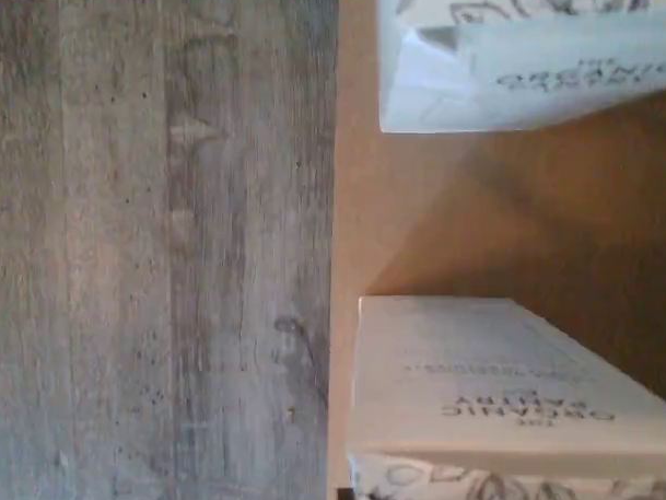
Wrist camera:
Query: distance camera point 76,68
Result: ~34.9 cm.
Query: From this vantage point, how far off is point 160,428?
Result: ~36.8 cm.
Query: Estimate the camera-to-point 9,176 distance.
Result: ~35.7 cm.
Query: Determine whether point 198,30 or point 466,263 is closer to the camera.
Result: Point 466,263.
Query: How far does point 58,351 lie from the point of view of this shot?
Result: ~36.6 cm.
